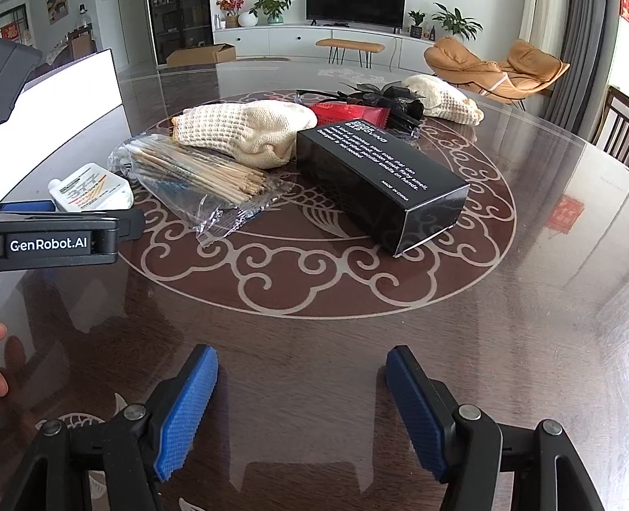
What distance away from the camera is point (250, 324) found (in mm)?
138

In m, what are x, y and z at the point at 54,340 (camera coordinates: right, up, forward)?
(-0.144, -0.045, 0.121)

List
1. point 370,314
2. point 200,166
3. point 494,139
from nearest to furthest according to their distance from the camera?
1. point 370,314
2. point 200,166
3. point 494,139

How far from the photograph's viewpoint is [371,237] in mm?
178

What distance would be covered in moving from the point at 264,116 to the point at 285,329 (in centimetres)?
15.3

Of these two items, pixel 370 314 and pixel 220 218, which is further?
pixel 220 218

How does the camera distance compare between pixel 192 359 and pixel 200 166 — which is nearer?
pixel 192 359

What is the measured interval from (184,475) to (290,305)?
0.091 meters

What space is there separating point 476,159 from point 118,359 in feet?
1.076

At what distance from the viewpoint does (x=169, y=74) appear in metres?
0.504

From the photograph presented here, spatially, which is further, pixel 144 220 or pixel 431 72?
pixel 431 72

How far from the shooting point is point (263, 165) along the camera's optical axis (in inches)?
8.50

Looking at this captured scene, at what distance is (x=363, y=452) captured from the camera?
0.100m

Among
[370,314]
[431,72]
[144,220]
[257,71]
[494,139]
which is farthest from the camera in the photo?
[431,72]

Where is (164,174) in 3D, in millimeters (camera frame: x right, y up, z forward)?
(-102, 57, 188)

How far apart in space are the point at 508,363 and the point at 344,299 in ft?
0.302

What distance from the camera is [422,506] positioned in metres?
0.084

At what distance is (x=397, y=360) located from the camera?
0.105 metres

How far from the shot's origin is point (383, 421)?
0.359ft

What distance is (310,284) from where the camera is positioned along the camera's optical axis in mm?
156

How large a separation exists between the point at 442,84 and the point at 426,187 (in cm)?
24.0

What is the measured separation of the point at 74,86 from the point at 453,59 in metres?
2.148

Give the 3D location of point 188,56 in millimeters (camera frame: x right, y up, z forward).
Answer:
(-1142, 1890, 2270)
